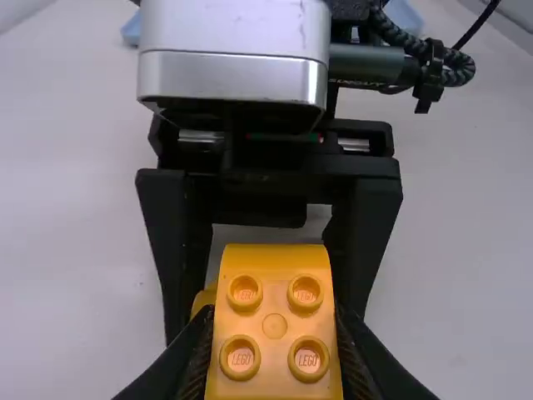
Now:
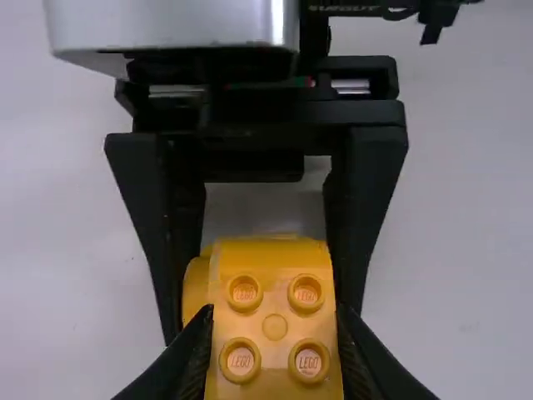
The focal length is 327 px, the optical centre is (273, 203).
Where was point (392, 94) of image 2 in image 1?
[388, 153]
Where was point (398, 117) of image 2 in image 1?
[395, 173]
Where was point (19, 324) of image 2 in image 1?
[42, 345]
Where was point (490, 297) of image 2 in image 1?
[481, 340]
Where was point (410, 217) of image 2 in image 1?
[407, 265]
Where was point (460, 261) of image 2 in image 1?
[452, 306]
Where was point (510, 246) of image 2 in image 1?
[497, 295]
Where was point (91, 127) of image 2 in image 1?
[122, 173]
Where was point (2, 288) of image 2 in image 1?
[29, 311]
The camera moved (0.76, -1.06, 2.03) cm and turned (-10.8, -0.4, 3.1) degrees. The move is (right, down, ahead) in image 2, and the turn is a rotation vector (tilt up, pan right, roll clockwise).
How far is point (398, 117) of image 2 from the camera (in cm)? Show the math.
In image 1: (395, 173)
Lens distortion: small
Without the rotation = (395, 173) rotated by (10.8, 0.4, -3.1) degrees = (399, 102)
Parallax in y = 102 − 117 = -15 px
Pixels from centre = 102 − 203 = -101 px
Depth = (focal length × move down − pixels from centre × move ahead) / parallax = (327 × (-1.06) − (-101) × 2.03) / (-15) = (-346.62 − (-205.03)) / (-15) = -141.59 / (-15) = 9.4 cm
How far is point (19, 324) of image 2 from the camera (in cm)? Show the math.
In image 1: (42, 345)
Lens distortion: small
Without the rotation = (42, 345) rotated by (10.8, 0.4, -3.1) degrees = (66, 287)
Parallax in x = 66 − 19 = 47 px
Pixels from centre = 66 − 273 = -207 px
Depth = (focal length × move right − pixels from centre × move ahead) / parallax = (327 × 0.76 − (-207) × 2.03) / 47 = (248.52 − (-420.21)) / 47 = 668.73 / 47 = 14.2 cm
